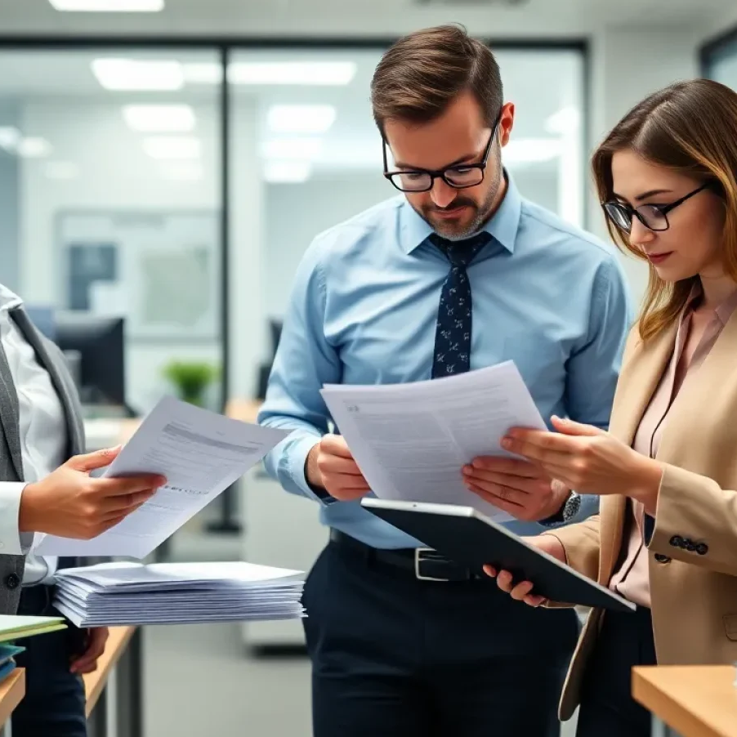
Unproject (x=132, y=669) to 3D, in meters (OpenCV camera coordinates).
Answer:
(-0.53, 0.68, 2.56)

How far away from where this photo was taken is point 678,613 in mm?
1331

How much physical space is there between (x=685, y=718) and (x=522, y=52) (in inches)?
235

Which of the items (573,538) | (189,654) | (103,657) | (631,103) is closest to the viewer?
(573,538)

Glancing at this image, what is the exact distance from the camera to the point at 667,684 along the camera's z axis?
1121 millimetres

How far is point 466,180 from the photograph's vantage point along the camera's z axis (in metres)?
1.65

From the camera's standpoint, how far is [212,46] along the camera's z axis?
6.53m

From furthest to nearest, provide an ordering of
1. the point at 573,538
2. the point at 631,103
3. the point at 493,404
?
the point at 631,103 → the point at 573,538 → the point at 493,404

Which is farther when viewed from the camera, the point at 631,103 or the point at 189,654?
the point at 631,103

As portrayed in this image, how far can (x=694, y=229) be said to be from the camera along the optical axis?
1413mm

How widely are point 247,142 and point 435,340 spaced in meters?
5.10

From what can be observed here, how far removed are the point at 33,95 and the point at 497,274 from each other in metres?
5.35

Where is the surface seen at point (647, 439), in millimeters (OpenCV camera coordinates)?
(358, 92, 1446)

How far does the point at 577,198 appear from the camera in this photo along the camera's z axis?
6.57 metres

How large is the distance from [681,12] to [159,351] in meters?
3.42

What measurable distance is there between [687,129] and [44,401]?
0.99m

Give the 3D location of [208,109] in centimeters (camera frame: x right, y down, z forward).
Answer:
(-92, -149, 658)

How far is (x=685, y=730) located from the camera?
3.46ft

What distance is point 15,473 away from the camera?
5.14 feet

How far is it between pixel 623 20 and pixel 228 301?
2698 millimetres

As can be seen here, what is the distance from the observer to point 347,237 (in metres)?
1.86

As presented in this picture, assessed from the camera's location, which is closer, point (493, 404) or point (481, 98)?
point (493, 404)

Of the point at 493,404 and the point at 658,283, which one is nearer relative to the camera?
the point at 493,404
